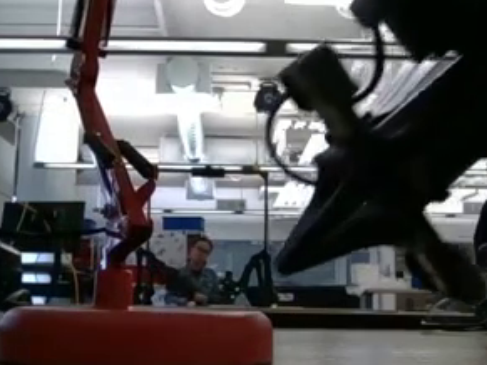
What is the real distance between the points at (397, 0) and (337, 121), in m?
0.085
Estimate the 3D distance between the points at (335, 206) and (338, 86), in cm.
6.6
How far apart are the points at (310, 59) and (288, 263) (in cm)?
11.5
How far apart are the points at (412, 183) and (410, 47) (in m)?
0.087
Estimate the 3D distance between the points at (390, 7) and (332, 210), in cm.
13.6
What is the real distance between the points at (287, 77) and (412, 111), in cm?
7.8
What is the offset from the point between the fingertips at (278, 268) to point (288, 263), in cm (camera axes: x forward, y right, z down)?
-0.7, 0.5, -0.3
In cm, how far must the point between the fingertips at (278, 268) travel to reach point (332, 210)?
4.9
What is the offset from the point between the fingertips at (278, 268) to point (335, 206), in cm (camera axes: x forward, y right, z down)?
-2.1, 3.0, -3.6
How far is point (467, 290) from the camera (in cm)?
32.6
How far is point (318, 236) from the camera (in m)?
0.318
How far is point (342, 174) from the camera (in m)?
0.323
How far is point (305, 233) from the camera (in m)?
0.319
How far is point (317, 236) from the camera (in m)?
0.319
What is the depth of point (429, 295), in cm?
37.1
